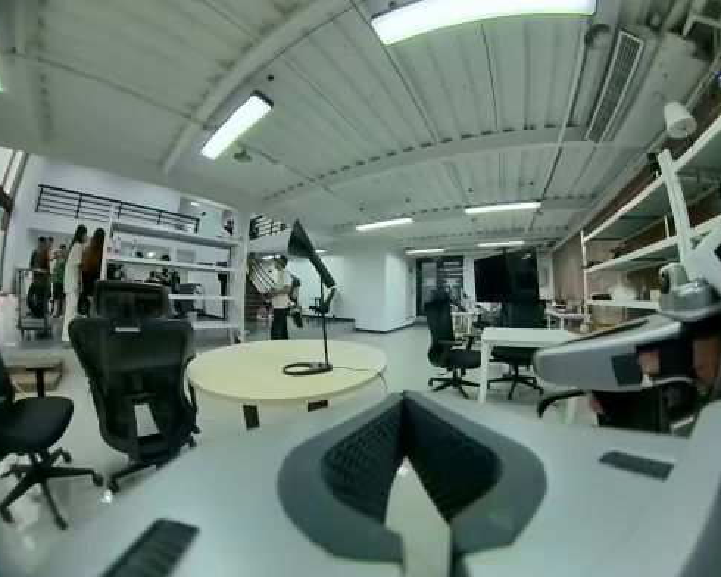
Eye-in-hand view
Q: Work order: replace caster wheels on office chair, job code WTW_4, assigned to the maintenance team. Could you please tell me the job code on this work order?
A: WTW_4
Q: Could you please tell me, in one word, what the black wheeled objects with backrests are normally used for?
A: Sitting
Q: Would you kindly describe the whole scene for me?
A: This is a large indoor workspace with a white corrugated ceiling and bright rectangular lights. A round pale table with a black desk lamp stands near the middle, with black office chairs, white tables and shelving around the room. Several people are standing in the background on the left, and part of a gripper fills the foreground.
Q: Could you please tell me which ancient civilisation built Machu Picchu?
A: The Inca civilisation
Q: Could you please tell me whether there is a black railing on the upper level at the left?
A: Yes, there is.
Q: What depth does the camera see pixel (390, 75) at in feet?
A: 4.8 feet
